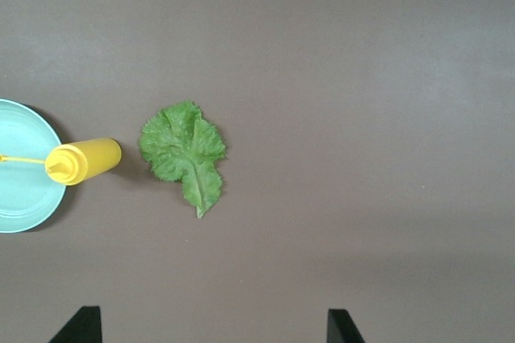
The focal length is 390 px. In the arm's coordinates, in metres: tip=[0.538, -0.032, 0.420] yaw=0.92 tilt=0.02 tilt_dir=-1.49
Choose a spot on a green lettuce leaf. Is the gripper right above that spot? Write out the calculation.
Green lettuce leaf: at (183, 146)
Where the gripper would land: (238, 181)
Gap right in the picture: about -0.079 m
Gap up in the picture: about 0.054 m
Picture right, in the arm's axes = (cos(yaw), sin(yaw)) = (cos(0.92), sin(0.92)) = (0.606, 0.796)
Picture up, in the arm's axes = (-sin(yaw), cos(yaw)) = (-0.796, 0.606)
Move = gap right * picture right + gap up * picture up = -0.079 * (0.606, 0.796) + 0.054 * (-0.796, 0.606) = (-0.091, -0.030) m
Goal = tip + move = (0.538, -0.032) + (-0.091, -0.030) = (0.447, -0.062) m
Distance to move = sqrt((-0.091)^2 + (-0.030)^2) = 0.096 m
Lined up (within 0.02 m)? 0.096 >= 0.02, so no
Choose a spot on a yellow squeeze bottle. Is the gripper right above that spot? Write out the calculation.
Yellow squeeze bottle: at (72, 164)
Where the gripper would land: (238, 181)
Gap right in the picture: about -0.181 m
Gap up in the picture: about 0.042 m
Picture right, in the arm's axes = (cos(yaw), sin(yaw)) = (cos(0.92), sin(0.92)) = (0.606, 0.796)
Picture up, in the arm's axes = (-sin(yaw), cos(yaw)) = (-0.796, 0.606)
Move = gap right * picture right + gap up * picture up = -0.181 * (0.606, 0.796) + 0.042 * (-0.796, 0.606) = (-0.143, -0.119) m
Goal = tip + move = (0.538, -0.032) + (-0.143, -0.119) = (0.395, -0.151) m
Distance to move = sqrt((-0.143)^2 + (-0.119)^2) = 0.186 m
Lined up (within 0.02 m)? 0.186 >= 0.02, so no
